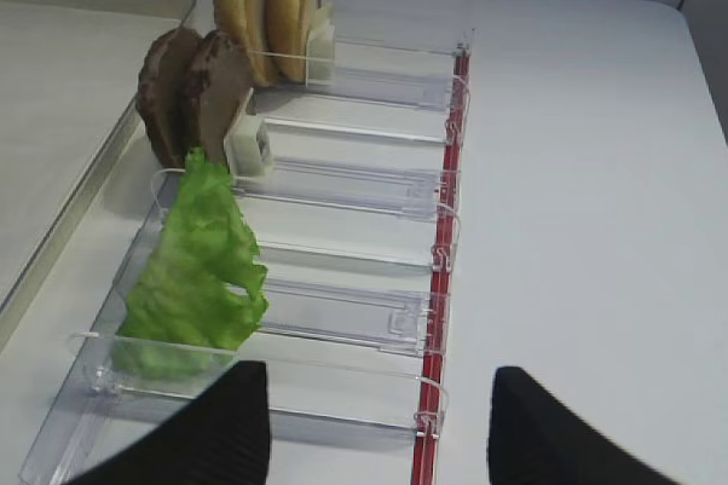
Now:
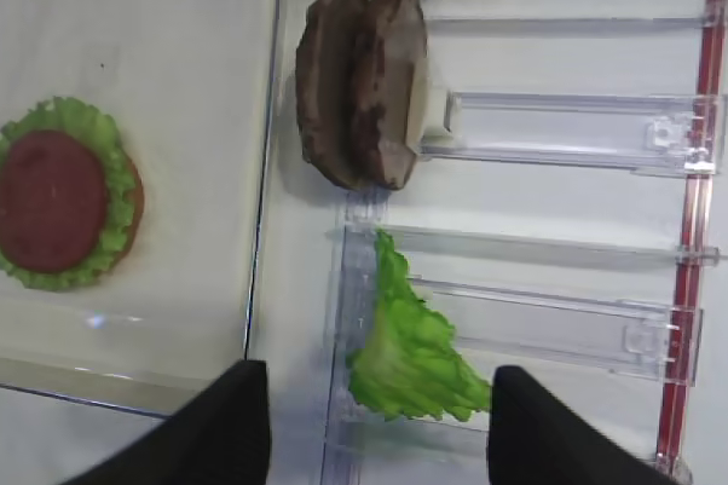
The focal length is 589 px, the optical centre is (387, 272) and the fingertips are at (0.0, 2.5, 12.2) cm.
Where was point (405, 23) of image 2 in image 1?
[238, 57]
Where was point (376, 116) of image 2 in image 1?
[203, 79]
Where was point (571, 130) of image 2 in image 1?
[355, 187]
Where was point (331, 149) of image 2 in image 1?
[162, 105]
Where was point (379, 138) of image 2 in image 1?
[201, 91]
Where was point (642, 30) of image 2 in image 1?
[405, 144]
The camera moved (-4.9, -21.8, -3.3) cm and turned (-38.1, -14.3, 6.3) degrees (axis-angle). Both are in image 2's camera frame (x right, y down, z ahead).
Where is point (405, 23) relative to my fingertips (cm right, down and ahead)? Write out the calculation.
In image 1: (238, 57)
Lens distortion: small
Without the rotation = (238, 57) rotated by (38.1, 14.3, -6.3) degrees = (274, -603)
Disparity in y = -603 - 23 = -626 px
Pixels from centre = -603 - 272 = -875 px
Depth = (focal length · move down - pixels from centre · move ahead) / disparity = (589 · (-21.8) - (-875) · (-3.3)) / (-626) = (-12840.2 - 2887.5) / (-626) = -15727.7 / (-626) = 25.1 cm
Right of the camera = (x - centre x) · depth / focal length = (405 - 387) · 25.1 / 589 = 0.8 cm
Down from the camera = (y - centre y) · depth / focal length = (23 - 272) · 25.1 / 589 = -10.6 cm
Offset = (right, down, depth) - fingertips = (0.8, -10.6, 25.1) - (0.0, 2.5, 12.2) = (0.8, -13.1, 12.9) cm
Between the fingers? no
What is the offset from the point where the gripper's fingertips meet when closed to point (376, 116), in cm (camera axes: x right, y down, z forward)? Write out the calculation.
In image 1: (203, 79)
Lens distortion: small
Without the rotation = (203, 79) rotated by (38.1, 14.3, -6.3) degrees = (235, -524)
Disparity in y = -524 - 116 = -640 px
Pixels from centre = -524 - 272 = -796 px
Depth = (focal length · move down - pixels from centre · move ahead) / disparity = (589 · (-21.8) - (-796) · (-3.3)) / (-640) = (-12840.2 - 2626.8) / (-640) = -15467 / (-640) = 24.2 cm
Right of the camera = (x - centre x) · depth / focal length = (376 - 387) · 24.2 / 589 = -0.5 cm
Down from the camera = (y - centre y) · depth / focal length = (116 - 272) · 24.2 / 589 = -6.4 cm
Offset = (right, down, depth) - fingertips = (-0.5, -6.4, 24.2) - (0.0, 2.5, 12.2) = (-0.5, -8.9, 12.0) cm
Between the fingers? no
